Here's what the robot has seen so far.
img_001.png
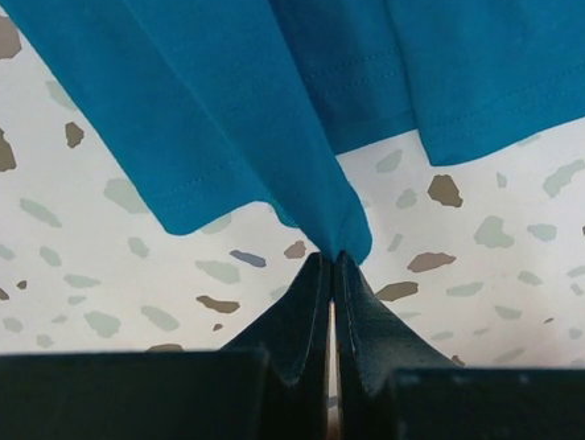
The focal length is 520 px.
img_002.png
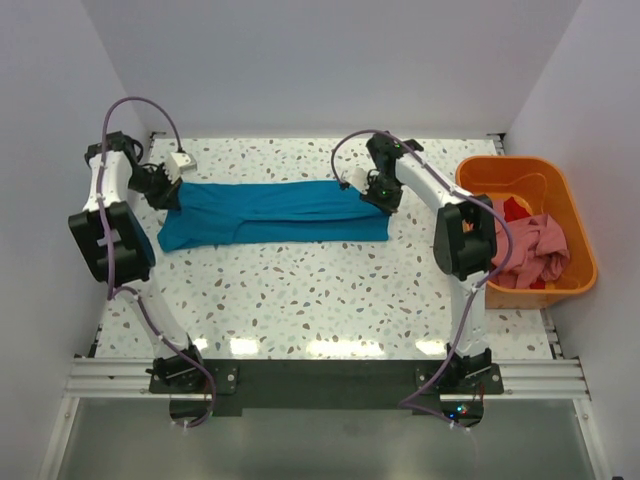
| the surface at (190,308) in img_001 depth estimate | 0.242 m. |
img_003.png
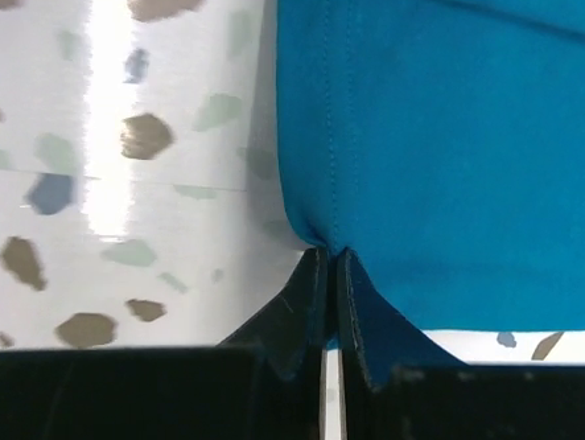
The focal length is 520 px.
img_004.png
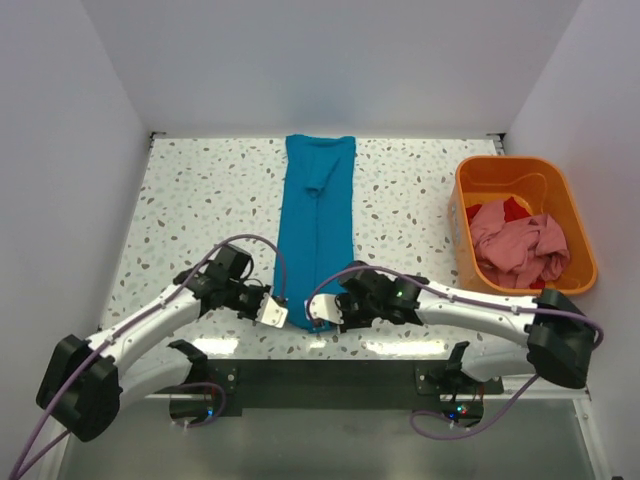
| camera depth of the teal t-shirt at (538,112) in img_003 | 0.170 m. |
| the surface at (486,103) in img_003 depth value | 0.167 m. |
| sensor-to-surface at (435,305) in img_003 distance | 0.191 m. |
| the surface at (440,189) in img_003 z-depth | 0.175 m. |
